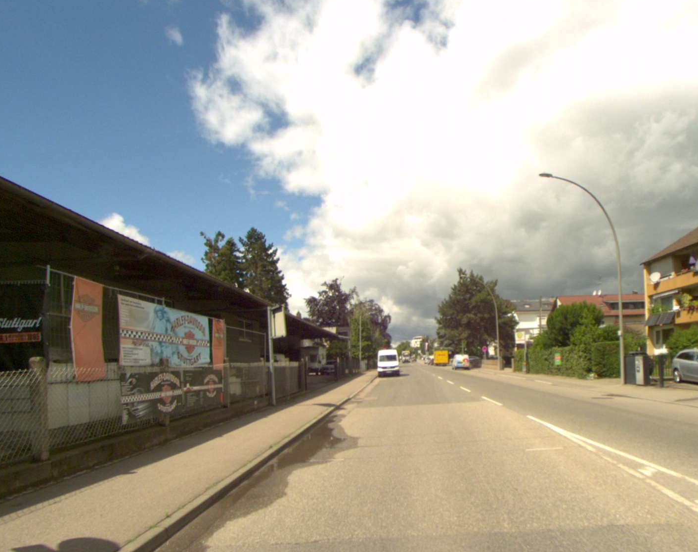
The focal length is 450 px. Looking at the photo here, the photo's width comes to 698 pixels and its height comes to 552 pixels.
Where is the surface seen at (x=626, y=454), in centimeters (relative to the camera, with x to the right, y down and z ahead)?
(443, 277, 626)

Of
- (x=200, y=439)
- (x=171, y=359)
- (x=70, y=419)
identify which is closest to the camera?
(x=70, y=419)

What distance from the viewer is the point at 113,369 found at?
9.23 metres

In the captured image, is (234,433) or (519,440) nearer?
(519,440)

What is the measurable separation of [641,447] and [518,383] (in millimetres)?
18847

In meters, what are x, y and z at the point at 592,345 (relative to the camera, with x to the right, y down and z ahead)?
(13.64, 3.76, 23.25)

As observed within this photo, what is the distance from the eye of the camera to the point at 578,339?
24221 mm

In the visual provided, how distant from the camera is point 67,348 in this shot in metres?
8.11

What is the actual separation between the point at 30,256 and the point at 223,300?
8622 millimetres

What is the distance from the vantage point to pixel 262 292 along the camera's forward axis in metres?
68.7

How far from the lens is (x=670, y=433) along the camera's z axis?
7942mm

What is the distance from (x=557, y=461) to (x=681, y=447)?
252cm

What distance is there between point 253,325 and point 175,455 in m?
18.6

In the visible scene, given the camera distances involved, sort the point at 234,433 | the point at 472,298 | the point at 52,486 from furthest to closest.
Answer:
the point at 472,298
the point at 234,433
the point at 52,486

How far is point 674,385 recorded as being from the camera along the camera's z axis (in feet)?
56.3

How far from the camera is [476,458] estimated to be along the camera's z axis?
681cm

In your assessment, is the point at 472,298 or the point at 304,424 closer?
the point at 304,424

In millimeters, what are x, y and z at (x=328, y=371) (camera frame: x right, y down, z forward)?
(-1705, 9038, 42121)

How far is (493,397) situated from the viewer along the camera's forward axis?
1631cm

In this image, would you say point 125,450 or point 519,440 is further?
point 519,440

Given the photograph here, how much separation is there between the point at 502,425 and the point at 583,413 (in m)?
3.11

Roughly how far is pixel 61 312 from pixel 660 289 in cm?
4036

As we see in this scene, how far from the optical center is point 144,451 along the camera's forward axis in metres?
7.73
